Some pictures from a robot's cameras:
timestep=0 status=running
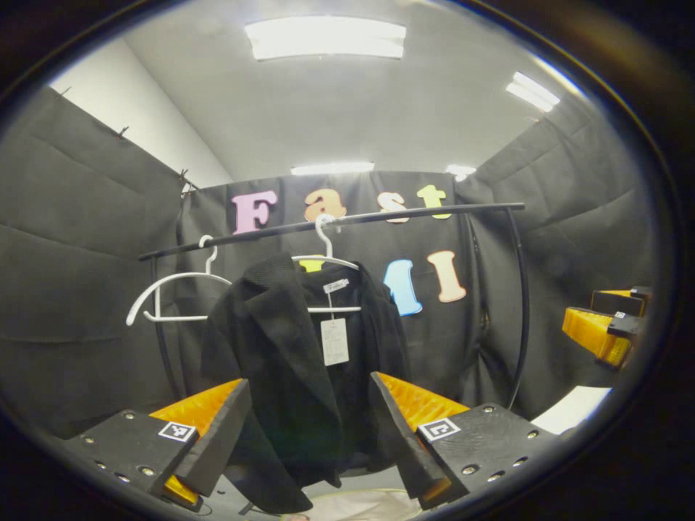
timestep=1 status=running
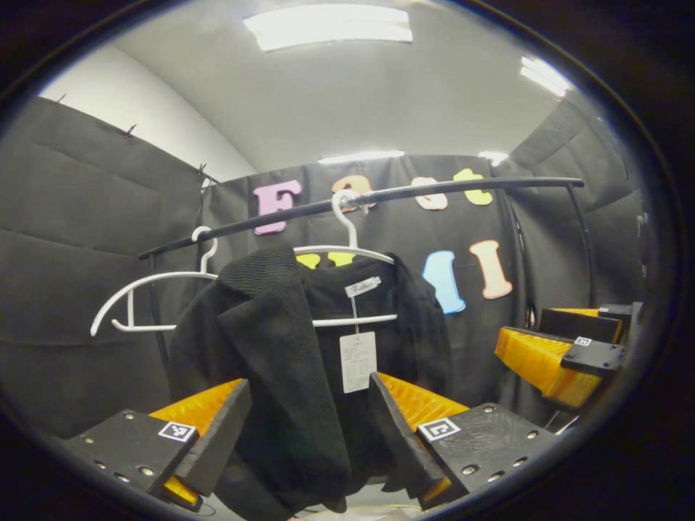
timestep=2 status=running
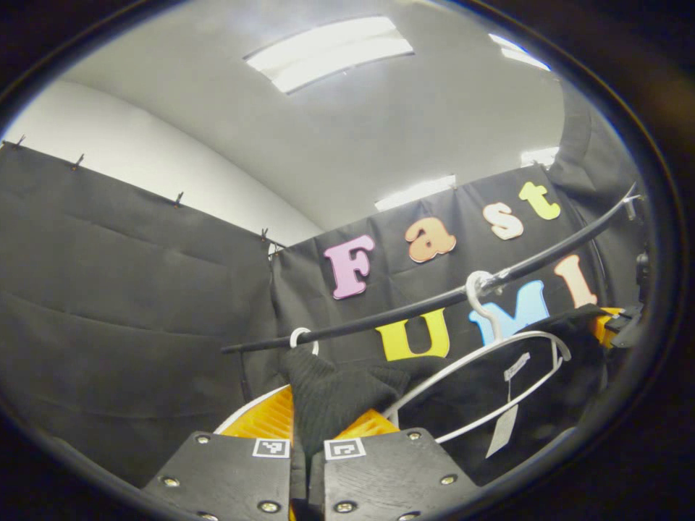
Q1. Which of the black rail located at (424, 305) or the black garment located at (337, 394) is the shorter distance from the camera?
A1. The black garment

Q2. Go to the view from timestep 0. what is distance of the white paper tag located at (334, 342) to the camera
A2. 40.1 centimetres

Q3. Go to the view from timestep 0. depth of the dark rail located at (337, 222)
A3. 43.7 centimetres

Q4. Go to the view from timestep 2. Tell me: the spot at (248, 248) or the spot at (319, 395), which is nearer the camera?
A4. The spot at (319, 395)

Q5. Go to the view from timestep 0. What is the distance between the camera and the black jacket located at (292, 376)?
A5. 26.6 centimetres

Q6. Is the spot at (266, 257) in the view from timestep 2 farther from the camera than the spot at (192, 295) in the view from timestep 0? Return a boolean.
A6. True

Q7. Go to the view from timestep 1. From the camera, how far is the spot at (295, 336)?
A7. 18.0 centimetres

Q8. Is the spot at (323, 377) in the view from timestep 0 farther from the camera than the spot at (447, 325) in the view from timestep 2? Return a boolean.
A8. False

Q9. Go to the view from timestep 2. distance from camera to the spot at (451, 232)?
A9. 104.5 centimetres

